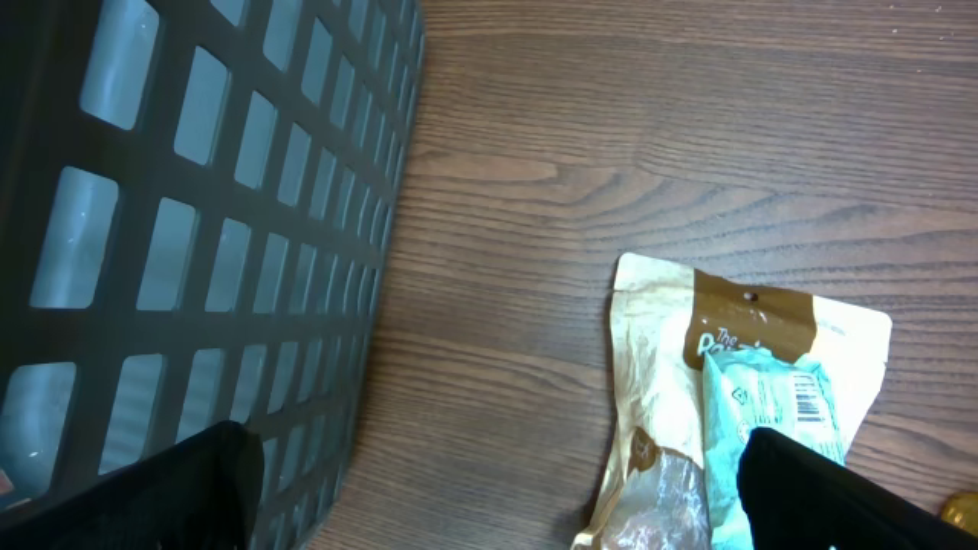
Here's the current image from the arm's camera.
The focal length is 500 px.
What lateral offset separates the teal packet from the gripper's fingertips?
1: 13.8 cm right
2: 13.8 cm left
1
If the gripper moves 9.6 cm in the direction it points, is it still short of the teal packet, or not?
1: No
2: Yes
2
